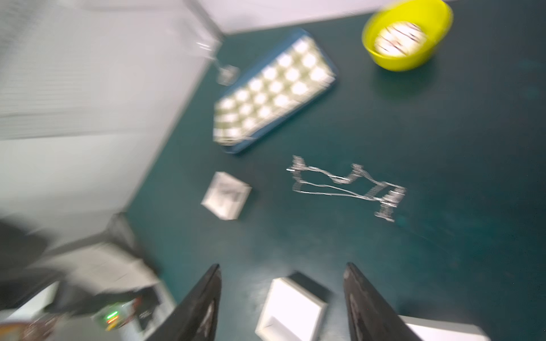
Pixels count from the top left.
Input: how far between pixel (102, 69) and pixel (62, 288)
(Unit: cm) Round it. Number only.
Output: 53
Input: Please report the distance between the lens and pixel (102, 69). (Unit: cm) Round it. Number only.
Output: 56
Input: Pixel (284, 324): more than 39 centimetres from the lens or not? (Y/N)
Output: N.
